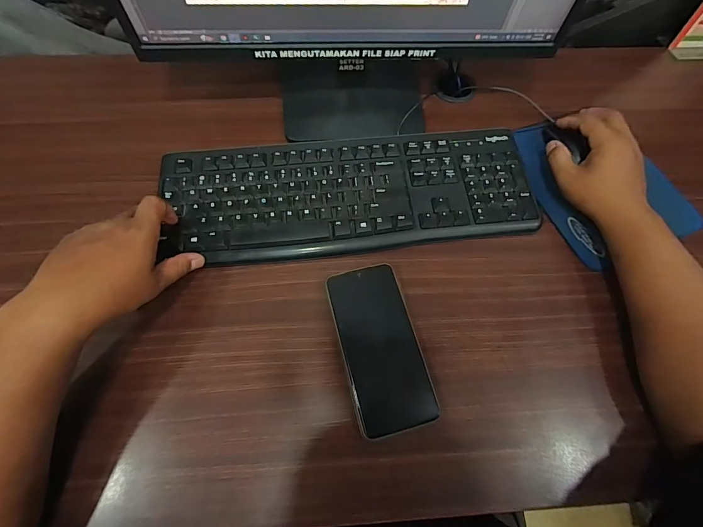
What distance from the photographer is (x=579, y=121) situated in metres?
0.413

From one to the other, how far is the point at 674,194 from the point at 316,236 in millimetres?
453

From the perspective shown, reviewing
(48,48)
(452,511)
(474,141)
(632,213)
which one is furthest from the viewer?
(48,48)

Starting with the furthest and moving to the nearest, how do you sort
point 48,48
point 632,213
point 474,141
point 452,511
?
1. point 48,48
2. point 474,141
3. point 632,213
4. point 452,511

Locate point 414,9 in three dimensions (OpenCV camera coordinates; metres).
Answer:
(0.069, -0.281, 0.387)

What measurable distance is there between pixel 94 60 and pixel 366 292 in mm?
555

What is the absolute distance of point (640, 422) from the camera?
339 millimetres

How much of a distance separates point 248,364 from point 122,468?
0.137m

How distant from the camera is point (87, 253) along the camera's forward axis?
278 millimetres

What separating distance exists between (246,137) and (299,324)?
0.264m

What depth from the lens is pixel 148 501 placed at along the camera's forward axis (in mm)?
300

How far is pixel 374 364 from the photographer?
0.344m

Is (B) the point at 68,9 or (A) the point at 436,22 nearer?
(A) the point at 436,22

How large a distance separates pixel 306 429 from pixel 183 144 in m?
0.367

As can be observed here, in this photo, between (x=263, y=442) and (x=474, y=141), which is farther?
(x=474, y=141)

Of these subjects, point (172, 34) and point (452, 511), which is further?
point (172, 34)

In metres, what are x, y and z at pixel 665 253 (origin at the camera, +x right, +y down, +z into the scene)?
(0.306, -0.010, 0.341)

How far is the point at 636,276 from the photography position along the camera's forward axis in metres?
0.357

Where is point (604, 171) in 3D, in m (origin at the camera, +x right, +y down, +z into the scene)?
(0.273, -0.099, 0.378)

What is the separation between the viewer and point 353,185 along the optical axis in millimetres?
414

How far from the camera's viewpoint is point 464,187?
419 mm

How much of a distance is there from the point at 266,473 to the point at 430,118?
47.0 cm

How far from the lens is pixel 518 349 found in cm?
36.3
